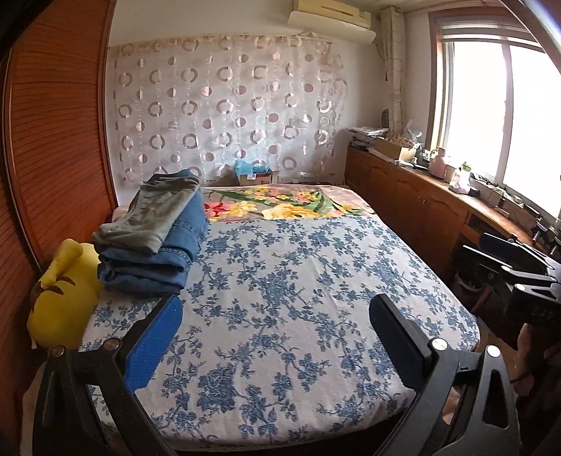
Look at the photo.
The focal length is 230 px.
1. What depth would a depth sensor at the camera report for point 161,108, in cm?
The camera is 158.6 centimetres from point 161,108.
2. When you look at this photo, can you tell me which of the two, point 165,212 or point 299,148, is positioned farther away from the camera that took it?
point 299,148
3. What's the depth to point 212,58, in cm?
Close to 148.2 centimetres.
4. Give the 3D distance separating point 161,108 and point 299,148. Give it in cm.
Around 134.4 centimetres, point to point.
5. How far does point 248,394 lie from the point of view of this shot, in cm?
20.1 centimetres.
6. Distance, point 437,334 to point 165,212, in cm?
approx 49.9 centimetres
